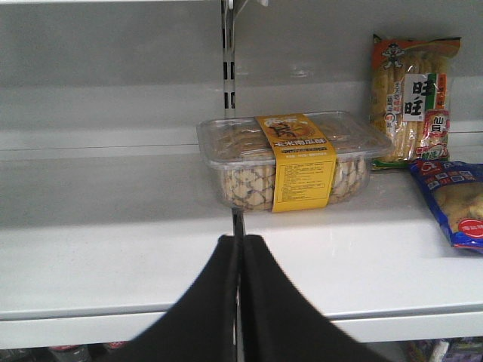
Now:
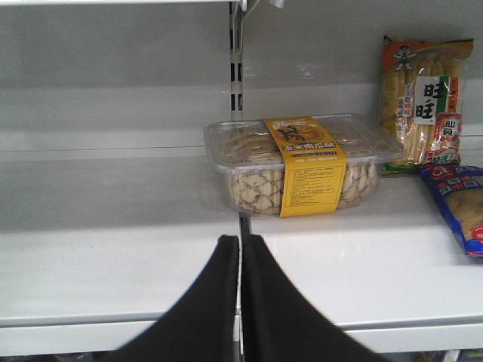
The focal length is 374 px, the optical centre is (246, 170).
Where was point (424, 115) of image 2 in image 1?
[413, 112]
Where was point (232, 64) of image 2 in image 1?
[225, 63]
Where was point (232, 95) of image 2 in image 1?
[225, 93]
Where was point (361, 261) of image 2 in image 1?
[350, 253]
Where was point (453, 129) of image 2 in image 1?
[442, 125]
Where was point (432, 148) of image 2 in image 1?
[421, 144]
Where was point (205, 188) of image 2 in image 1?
[199, 185]
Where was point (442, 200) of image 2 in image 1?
[430, 195]
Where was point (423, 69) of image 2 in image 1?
[411, 66]
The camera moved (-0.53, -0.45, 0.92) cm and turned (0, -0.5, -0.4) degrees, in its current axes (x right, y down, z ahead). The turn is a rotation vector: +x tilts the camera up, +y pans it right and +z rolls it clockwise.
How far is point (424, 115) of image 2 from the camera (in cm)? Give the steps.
Same point in image 1: (413, 112)
Lens distortion: small
Without the rotation = (413, 112) rotated by (0, 0.5, 0.4) degrees = (417, 113)
Shift in x = 417 - 424 = -7 px, too small to triangulate
Depth: about 55.7 cm
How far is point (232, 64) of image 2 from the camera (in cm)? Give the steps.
Same point in image 1: (225, 63)
Lens distortion: small
Without the rotation = (225, 63) rotated by (0, 0.5, 0.4) degrees = (229, 63)
Shift in x = 229 - 232 = -3 px, too small to triangulate
Depth: about 58.0 cm
